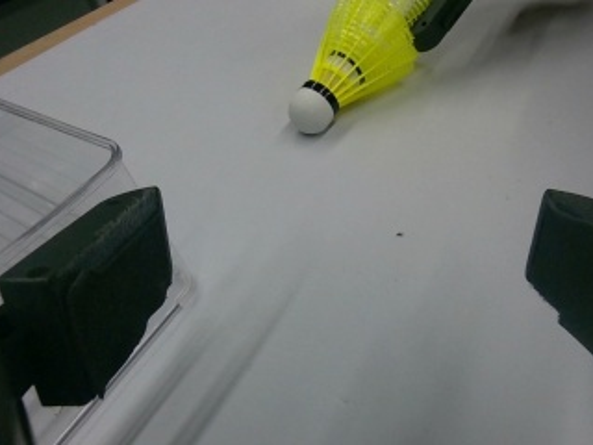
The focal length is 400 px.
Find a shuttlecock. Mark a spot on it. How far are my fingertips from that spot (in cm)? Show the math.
Where the fingertips would meet: pixel (356, 229), depth ~ 11.2 cm
Shuttlecock: pixel (365, 58), depth ~ 23.4 cm
Forward = object depth - fingertip depth = 23.4 - 11.2 = 12.2 cm
Right of the fingertips ~ 1.6 cm
Down from the fingertips ~ -9.8 cm
Distance = sqrt(forward**2 + right**2 + down**2) = sqrt(12.2**2 + 1.6**2 + (-9.8)**2) = 15.7 cm
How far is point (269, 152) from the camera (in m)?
0.240
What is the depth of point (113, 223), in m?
0.076
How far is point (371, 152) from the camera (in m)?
0.229
